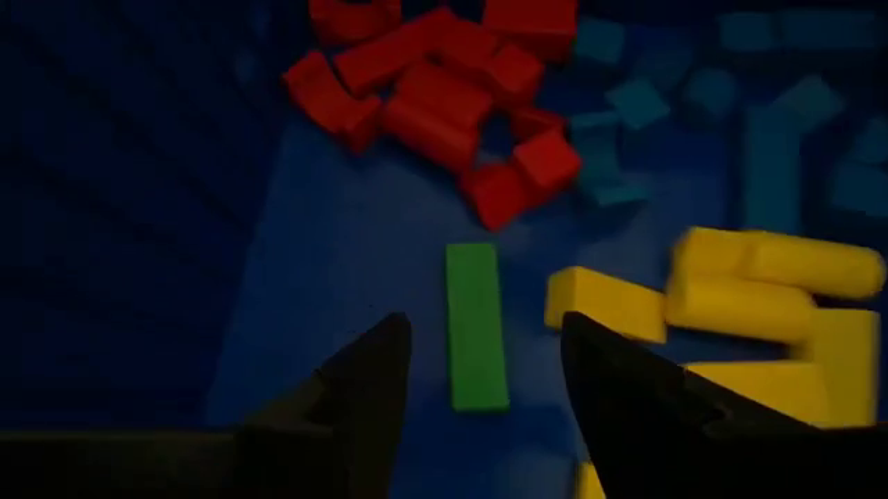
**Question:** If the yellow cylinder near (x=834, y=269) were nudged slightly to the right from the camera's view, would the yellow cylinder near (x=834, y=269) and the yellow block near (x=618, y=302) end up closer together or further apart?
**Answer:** further apart

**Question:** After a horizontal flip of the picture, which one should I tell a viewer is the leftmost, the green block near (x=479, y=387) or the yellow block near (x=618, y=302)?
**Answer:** the yellow block

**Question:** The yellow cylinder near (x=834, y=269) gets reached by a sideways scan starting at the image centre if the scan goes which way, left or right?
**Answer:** right

